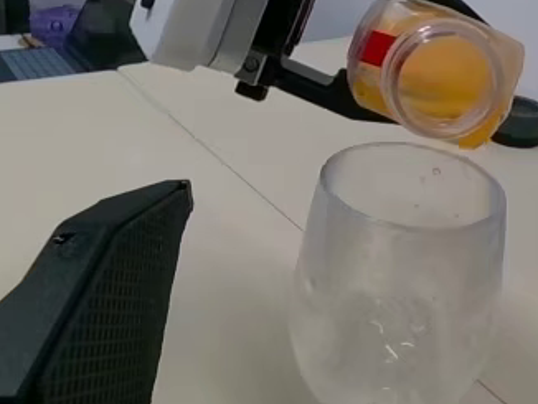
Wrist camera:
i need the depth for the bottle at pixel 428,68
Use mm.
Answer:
about 211 mm
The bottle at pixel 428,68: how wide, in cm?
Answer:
about 4.1 cm
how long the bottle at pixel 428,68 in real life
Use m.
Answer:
about 0.058 m
